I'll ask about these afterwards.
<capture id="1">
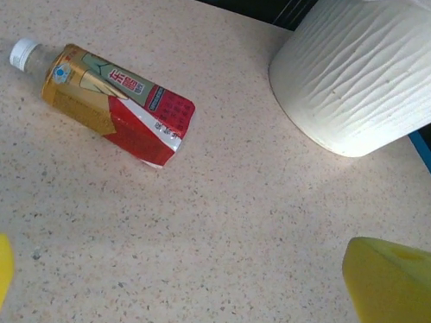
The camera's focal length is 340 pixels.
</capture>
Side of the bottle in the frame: left.
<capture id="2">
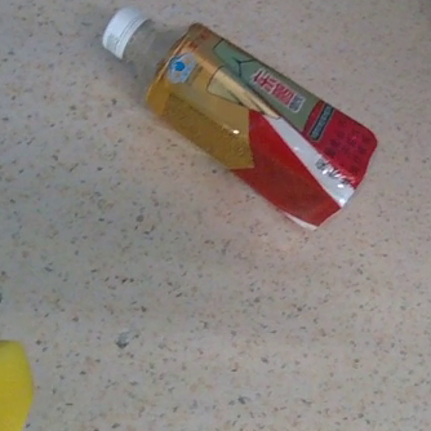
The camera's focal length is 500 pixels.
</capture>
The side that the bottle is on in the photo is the right.
